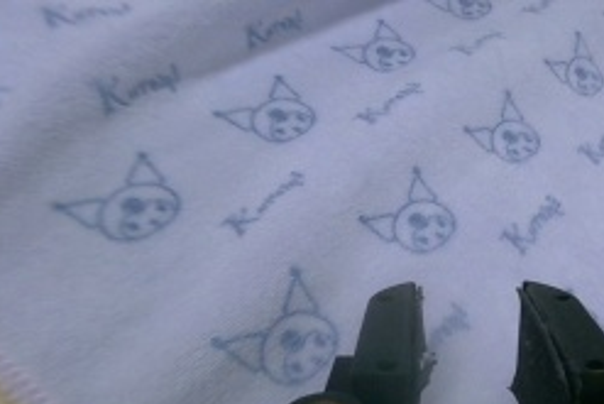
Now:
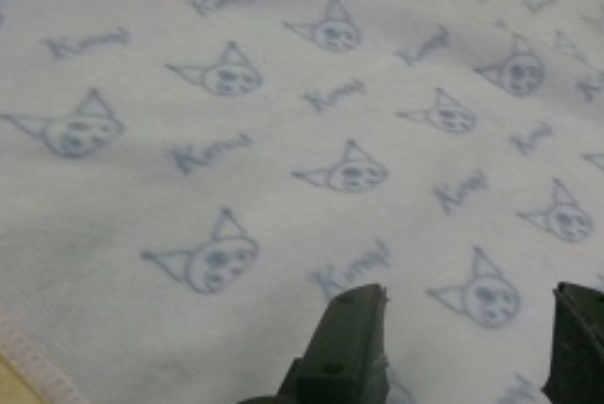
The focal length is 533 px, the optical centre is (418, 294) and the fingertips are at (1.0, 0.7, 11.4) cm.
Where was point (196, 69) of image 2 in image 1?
[245, 111]
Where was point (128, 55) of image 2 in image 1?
[175, 103]
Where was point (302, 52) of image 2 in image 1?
[353, 77]
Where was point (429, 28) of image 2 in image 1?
[482, 32]
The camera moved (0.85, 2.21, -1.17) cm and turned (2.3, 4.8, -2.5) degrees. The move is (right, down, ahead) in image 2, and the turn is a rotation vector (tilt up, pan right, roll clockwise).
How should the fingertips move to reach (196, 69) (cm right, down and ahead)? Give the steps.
Match in image 1: (245, 111)
Lens distortion: small
With the camera's turn undone = (245, 111) rotated by (-2.3, -4.8, 2.5) degrees = (205, 121)
Shift in y = 121 − 69 = 52 px
Pixels from centre = 121 − 294 = -173 px
Depth = (focal length × move down − pixels from centre × move ahead) / shift = (533 × 2.21 − (-173) × (-1.17)) / 52 = (1177.93 − 202.41) / 52 = 975.52 / 52 = 18.8 cm
Right of the camera = (x − centre x) × depth / focal length = (196 − 418) × 18.8 / 533 = -7.8 cm
Down from the camera = (y − centre y) × depth / focal length = (69 − 294) × 18.8 / 533 = -7.9 cm
Offset = (right, down, depth) − fingertips = (-7.8, -7.9, 18.8) − (1.0, 0.7, 11.4) = (-8.8, -8.6, 7.4) cm
Between the fingers? no
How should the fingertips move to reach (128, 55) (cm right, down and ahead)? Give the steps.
Match in image 1: (175, 103)
Lens distortion: small
With the camera's turn undone = (175, 103) rotated by (-2.3, -4.8, 2.5) degrees = (131, 108)
Shift in y = 108 − 55 = 53 px
Pixels from centre = 108 − 294 = -186 px
Depth = (focal length × move down − pixels from centre × move ahead) / shift = (533 × 2.21 − (-186) × (-1.17)) / 53 = (1177.93 − 217.62) / 53 = 960.31 / 53 = 18.1 cm
Right of the camera ≈ -9.9 cm
Down from the camera ≈ -8.3 cm
Offset = (right, down, depth) − fingertips = (-9.9, -8.3, 18.1) − (1.0, 0.7, 11.4) = (-10.9, -9.0, 6.7) cm
Between the fingers? no
